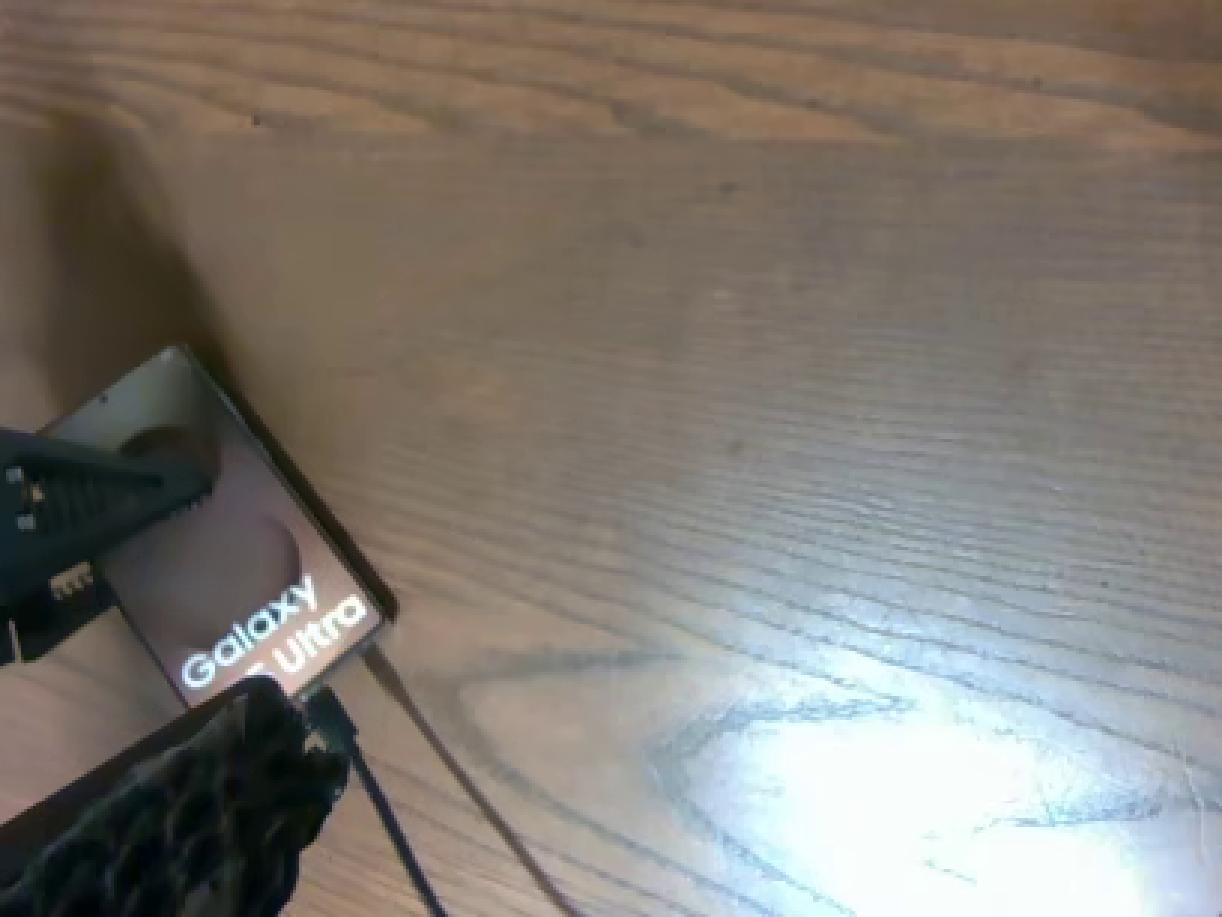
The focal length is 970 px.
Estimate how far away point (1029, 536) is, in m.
0.294
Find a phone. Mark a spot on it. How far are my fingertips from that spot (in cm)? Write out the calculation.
Where the fingertips would meet: at (750, 730), depth ≈ 9.5 cm
Phone: at (246, 586), depth ≈ 38.6 cm
Forward = object depth − fingertip depth = 38.6 − 9.5 = 29.1 cm
Right of the fingertips ≈ -20.3 cm
Down from the fingertips ≈ 5.0 cm
Straight-line distance = √(forward² + right² + down²) = √(29.1² + (-20.3)² + 5.0²) = 35.8 cm
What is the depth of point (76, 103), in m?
0.449
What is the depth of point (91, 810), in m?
0.069
